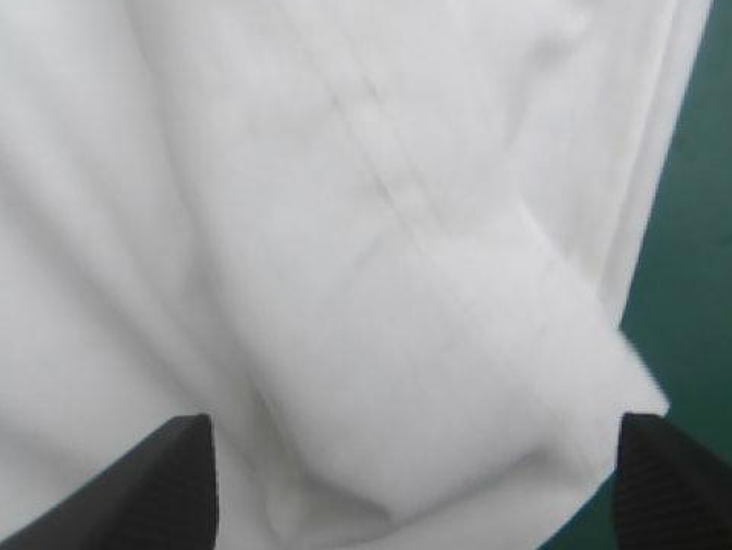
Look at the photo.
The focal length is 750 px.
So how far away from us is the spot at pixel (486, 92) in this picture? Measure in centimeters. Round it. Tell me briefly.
13 cm, roughly.
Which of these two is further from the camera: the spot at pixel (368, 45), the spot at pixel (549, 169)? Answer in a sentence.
I'd go with the spot at pixel (549, 169).
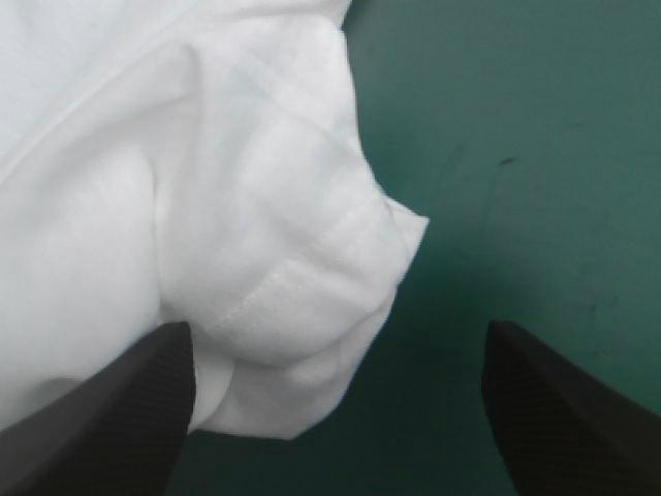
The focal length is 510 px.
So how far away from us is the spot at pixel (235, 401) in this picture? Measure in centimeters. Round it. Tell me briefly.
14 cm, roughly.
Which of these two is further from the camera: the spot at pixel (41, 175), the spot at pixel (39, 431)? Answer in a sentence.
I'd go with the spot at pixel (41, 175).
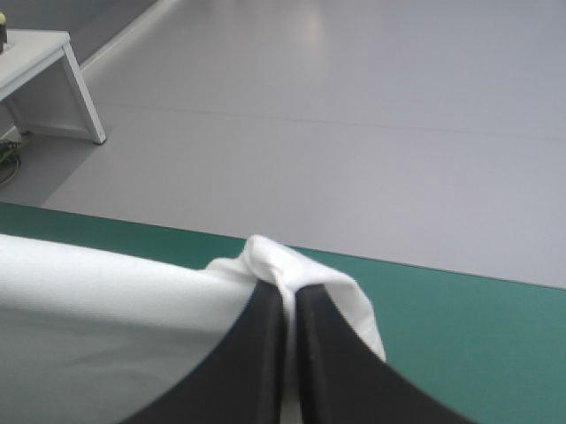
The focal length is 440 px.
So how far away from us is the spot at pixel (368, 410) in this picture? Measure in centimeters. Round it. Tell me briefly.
6 cm, roughly.
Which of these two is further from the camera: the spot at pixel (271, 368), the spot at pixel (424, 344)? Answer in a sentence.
I'd go with the spot at pixel (424, 344).
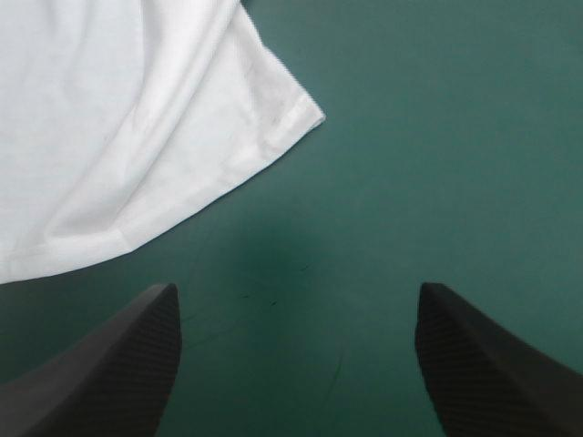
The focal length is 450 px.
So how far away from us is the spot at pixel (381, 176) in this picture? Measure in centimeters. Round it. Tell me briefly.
32 cm, roughly.
